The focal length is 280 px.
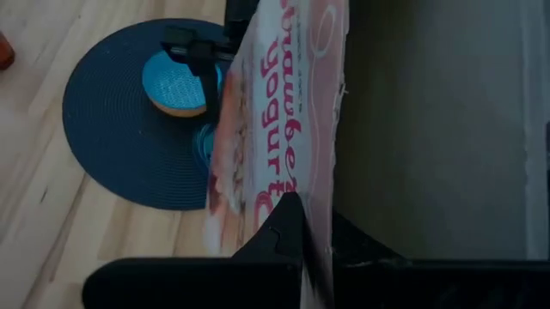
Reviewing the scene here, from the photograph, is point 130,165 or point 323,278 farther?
point 130,165

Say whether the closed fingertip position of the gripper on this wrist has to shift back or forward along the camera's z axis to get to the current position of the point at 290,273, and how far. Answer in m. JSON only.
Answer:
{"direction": "back", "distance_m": 0.074}

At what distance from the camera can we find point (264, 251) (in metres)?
0.061

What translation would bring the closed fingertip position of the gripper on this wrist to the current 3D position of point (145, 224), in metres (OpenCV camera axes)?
(-0.198, 0.078, 0.287)

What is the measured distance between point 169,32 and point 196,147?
0.208 m

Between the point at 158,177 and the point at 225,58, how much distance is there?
223 mm

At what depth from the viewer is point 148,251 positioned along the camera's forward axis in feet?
1.258

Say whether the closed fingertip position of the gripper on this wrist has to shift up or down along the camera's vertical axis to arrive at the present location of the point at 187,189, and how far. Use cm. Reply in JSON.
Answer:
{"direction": "down", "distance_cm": 3.1}

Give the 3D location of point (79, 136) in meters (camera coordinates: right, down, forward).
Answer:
(-0.301, -0.032, 0.420)

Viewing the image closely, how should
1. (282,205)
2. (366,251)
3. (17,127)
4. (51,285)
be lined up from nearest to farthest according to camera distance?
(366,251) < (282,205) < (51,285) < (17,127)

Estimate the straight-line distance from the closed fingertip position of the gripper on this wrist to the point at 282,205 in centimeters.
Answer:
2.2

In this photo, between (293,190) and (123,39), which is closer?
(293,190)

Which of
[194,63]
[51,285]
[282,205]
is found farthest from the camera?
[51,285]

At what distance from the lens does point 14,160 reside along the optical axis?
1.271ft

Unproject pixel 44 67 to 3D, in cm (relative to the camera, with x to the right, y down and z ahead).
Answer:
(-38.1, -14.7, 45.1)

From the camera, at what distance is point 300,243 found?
2.62 inches

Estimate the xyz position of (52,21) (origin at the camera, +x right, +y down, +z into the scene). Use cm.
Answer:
(-39.7, -24.0, 48.9)

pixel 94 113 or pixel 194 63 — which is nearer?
pixel 194 63

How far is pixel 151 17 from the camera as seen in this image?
545mm

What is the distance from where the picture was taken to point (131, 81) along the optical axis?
0.477 m

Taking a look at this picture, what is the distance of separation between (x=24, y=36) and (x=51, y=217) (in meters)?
0.324

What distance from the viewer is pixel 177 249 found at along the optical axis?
39.3 cm

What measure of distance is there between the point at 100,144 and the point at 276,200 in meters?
0.406

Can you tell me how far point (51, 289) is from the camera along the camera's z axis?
34.1 cm

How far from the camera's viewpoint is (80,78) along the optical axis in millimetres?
456

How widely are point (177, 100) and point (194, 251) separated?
0.225 meters

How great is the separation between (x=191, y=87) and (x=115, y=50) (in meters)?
0.183
